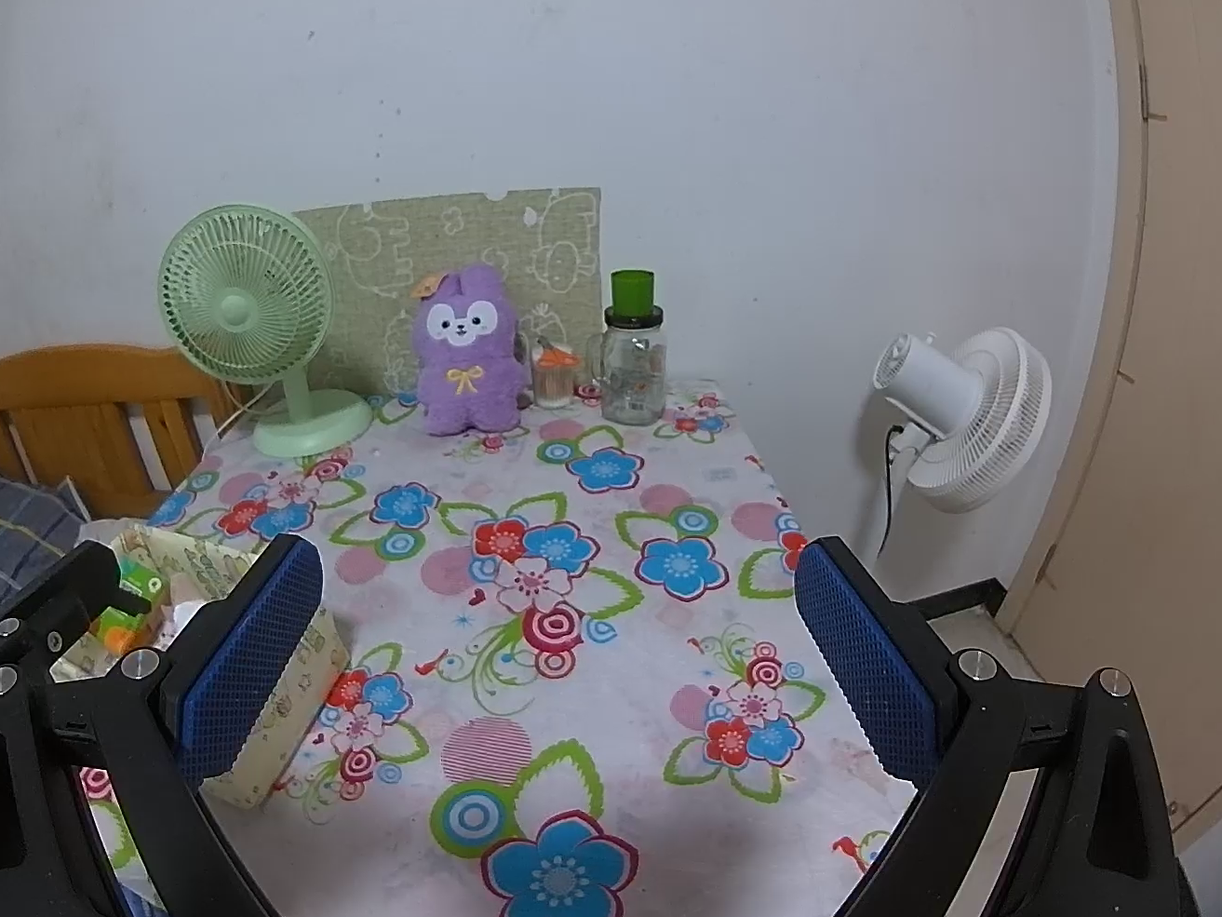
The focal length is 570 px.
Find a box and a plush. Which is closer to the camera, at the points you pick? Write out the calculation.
Box: at (291, 707), depth ≈ 30.7 cm
Plush: at (467, 353), depth ≈ 71.6 cm
Comparison: 30.7 < 71.6
Closer to the camera: box
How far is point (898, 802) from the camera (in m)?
0.236
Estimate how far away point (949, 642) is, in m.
1.083
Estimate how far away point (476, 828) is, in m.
0.262
